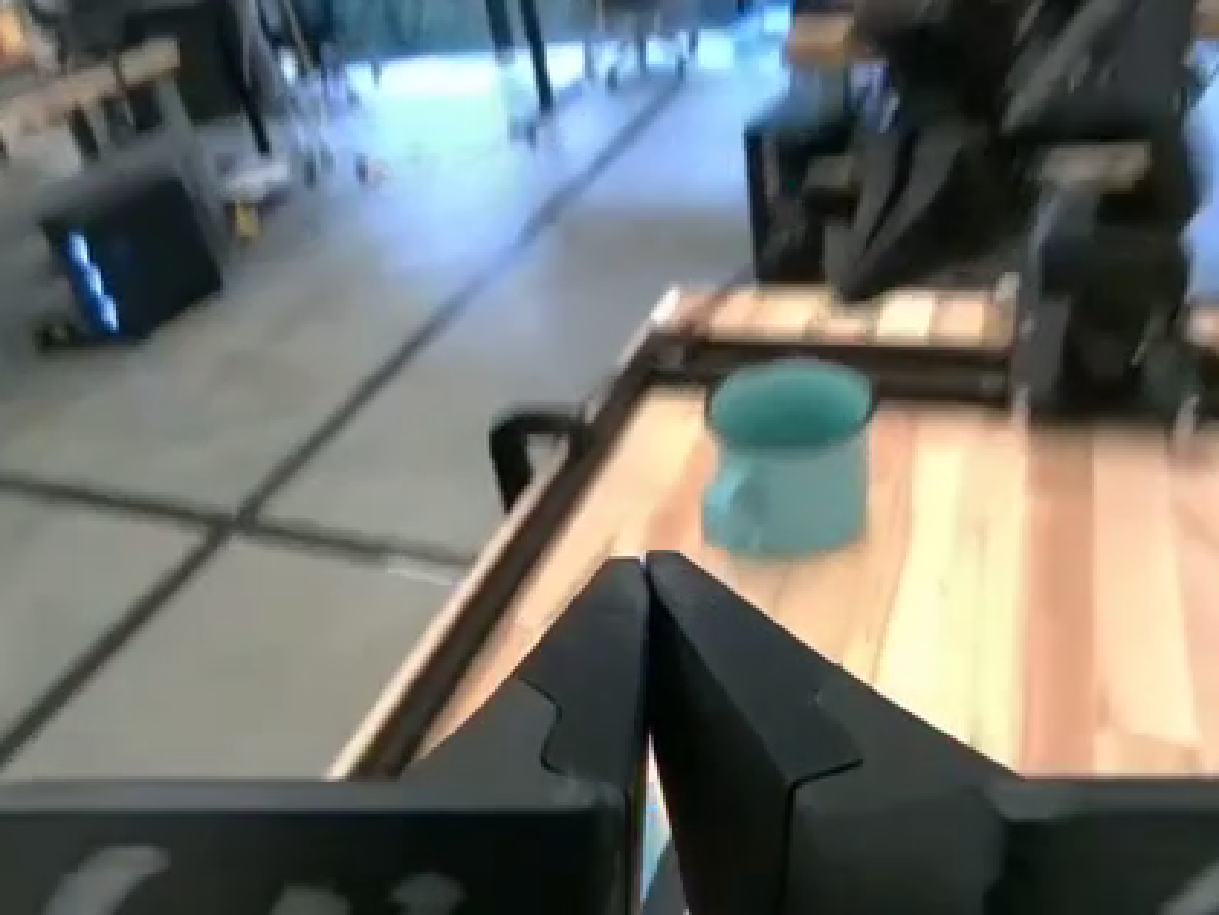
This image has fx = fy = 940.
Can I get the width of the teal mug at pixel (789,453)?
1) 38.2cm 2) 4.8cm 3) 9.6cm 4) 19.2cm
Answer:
3)
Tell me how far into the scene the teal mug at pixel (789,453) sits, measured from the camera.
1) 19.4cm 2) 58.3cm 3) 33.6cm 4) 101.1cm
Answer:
2)
